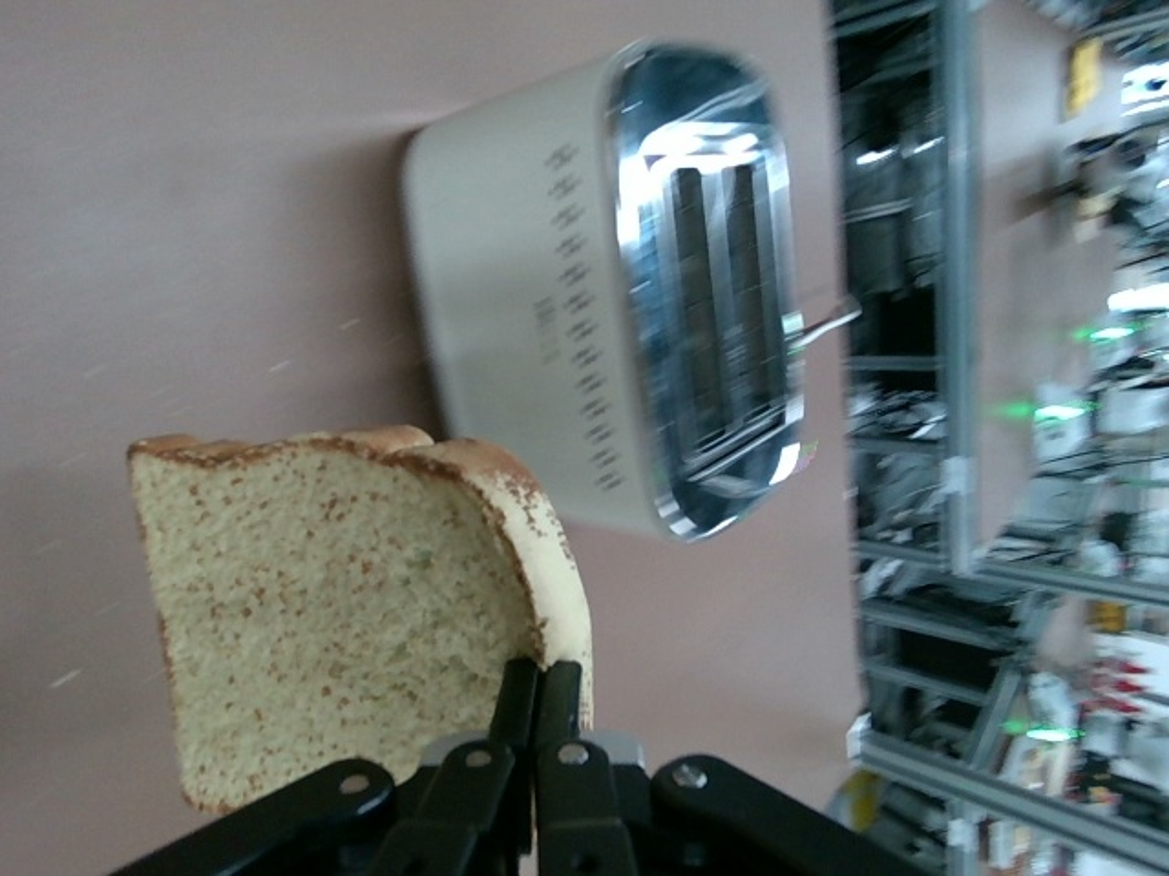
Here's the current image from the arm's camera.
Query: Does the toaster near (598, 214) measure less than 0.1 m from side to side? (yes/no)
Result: No.
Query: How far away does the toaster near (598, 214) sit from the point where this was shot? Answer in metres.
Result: ~0.316 m.
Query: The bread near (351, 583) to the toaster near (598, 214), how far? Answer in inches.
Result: ~8.1 in.
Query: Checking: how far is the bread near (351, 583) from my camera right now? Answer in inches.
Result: ~6.9 in.
